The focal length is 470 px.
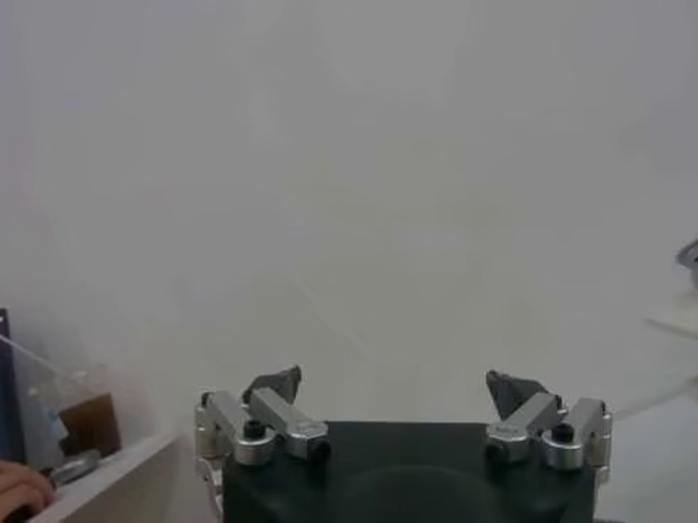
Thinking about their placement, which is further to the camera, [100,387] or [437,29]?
[100,387]

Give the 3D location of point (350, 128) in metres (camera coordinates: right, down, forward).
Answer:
(0.003, -0.182, 0.642)

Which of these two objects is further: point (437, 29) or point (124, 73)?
point (124, 73)

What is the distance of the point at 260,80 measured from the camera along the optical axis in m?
0.657

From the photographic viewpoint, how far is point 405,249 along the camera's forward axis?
63.9 cm

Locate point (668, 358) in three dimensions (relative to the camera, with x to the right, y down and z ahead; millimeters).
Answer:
(428, 130, 596)

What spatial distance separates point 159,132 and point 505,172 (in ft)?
1.599

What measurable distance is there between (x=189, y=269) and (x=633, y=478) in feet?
1.998

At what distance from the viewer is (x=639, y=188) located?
1.953ft

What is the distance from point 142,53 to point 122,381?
476 millimetres

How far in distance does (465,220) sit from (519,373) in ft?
0.724

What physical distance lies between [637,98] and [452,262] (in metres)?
0.326

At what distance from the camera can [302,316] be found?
0.665 meters

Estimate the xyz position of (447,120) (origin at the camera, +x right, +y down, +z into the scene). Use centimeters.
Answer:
(13.3, -19.0, 62.3)

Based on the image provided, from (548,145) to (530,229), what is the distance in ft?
0.373

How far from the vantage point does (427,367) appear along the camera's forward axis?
643mm

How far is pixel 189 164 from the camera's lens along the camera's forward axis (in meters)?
0.678

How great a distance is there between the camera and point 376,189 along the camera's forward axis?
0.641 meters

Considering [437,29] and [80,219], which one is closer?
[437,29]

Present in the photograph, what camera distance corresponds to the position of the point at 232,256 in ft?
2.215

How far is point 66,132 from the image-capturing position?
2.304 ft
